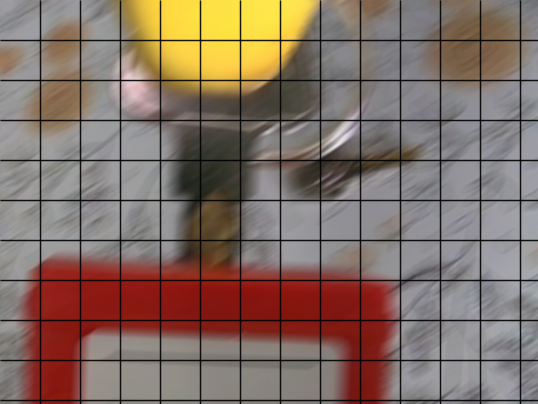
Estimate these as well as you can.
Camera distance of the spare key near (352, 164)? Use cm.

26.9 cm

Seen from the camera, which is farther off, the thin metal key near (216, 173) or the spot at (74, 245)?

The spot at (74, 245)

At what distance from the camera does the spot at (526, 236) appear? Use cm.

24.4 cm

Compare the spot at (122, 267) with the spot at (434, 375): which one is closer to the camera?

The spot at (122, 267)

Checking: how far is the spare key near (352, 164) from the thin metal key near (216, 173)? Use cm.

20.0 cm

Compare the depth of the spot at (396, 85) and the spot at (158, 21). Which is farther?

The spot at (396, 85)

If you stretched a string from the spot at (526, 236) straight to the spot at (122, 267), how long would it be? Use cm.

21.0 cm

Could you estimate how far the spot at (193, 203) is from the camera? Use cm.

7.3 cm

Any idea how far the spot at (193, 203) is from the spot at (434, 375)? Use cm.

18.0 cm

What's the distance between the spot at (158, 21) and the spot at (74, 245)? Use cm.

23.7 cm

